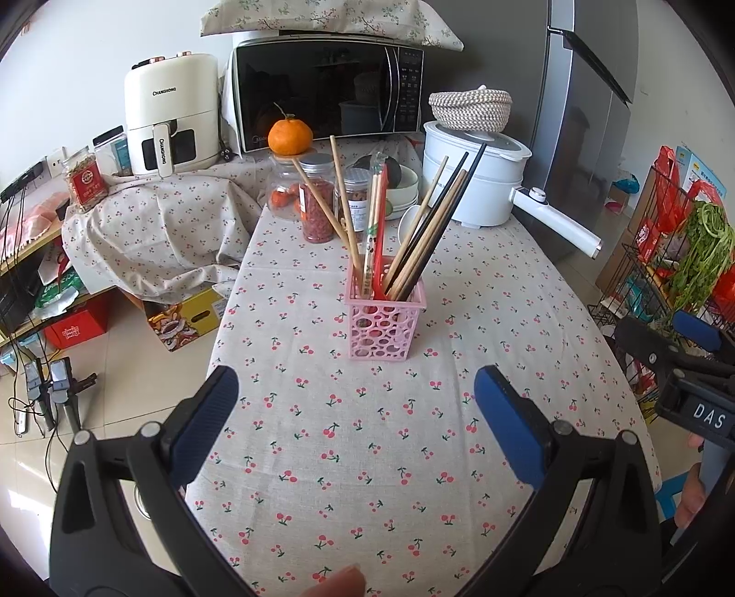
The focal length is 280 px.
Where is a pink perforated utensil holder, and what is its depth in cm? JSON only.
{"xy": [385, 327], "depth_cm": 28.2}
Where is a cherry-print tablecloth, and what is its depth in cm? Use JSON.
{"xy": [368, 436], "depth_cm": 25.6}
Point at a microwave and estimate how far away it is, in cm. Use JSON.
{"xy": [325, 96], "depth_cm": 50.8}
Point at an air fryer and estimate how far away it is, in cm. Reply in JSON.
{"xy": [172, 113], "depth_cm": 41.2}
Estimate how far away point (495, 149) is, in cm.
41.1
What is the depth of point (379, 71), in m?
0.505
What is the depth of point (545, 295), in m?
0.407
